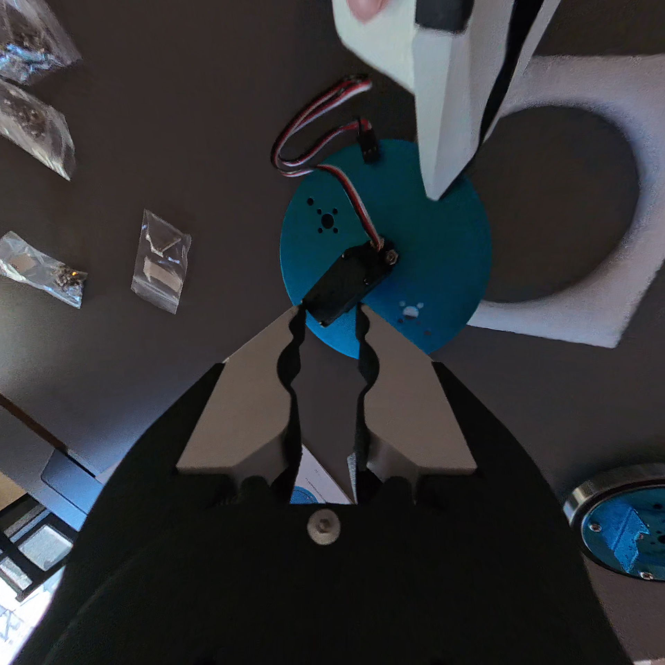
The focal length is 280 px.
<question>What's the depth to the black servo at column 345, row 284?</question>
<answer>13.6 centimeters.</answer>
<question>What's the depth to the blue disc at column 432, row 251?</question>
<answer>13.9 centimeters.</answer>
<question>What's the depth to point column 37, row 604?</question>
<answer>209.5 centimeters.</answer>
